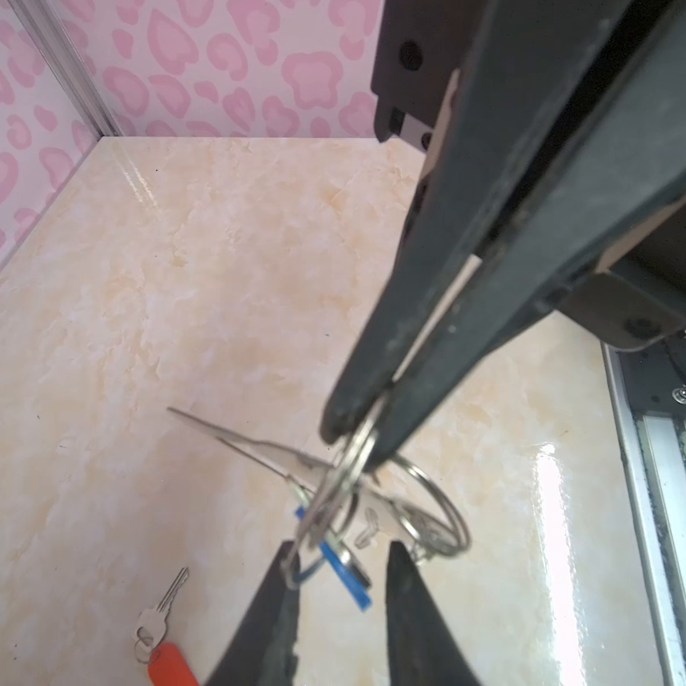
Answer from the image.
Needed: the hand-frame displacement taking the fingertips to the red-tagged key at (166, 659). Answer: left: 119 mm, down: 222 mm and forward: 89 mm
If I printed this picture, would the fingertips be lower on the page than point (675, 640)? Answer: no
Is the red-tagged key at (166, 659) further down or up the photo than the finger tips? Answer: down
